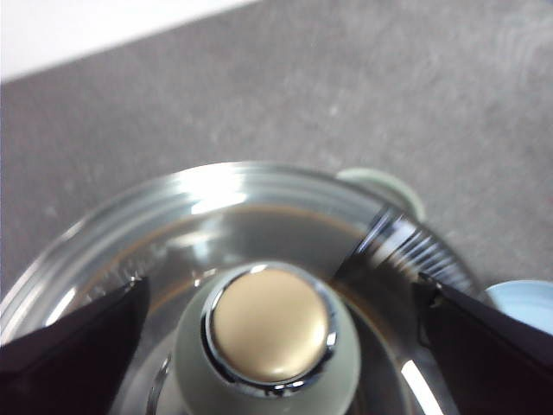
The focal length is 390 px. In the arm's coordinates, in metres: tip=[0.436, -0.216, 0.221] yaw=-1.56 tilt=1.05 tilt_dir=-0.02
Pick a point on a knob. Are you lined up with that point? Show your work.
Knob: at (270, 332)
Where the gripper would land if it went straight down: (281, 302)
Gap right in the picture ≈ -0.004 m
Gap up in the picture ≈ -0.011 m
Picture right, in the arm's axes = (cos(yaw), sin(yaw)) = (cos(-1.56), sin(-1.56)) = (0.011, -1.000)
Picture up, in the arm's axes = (-sin(yaw), cos(yaw)) = (1.000, 0.011)
Move = gap right * picture right + gap up * picture up = -0.004 * (0.011, -1.000) + (-0.011) * (1.000, 0.011) = (-0.011, 0.004) m
Target = tip + move = (0.436, -0.216) + (-0.011, 0.004) = (0.425, -0.212) m
Distance to move = sqrt((-0.011)^2 + 0.004^2) = 0.012 m
Lined up (within 0.02 m)? 0.012 < 0.02, so yes
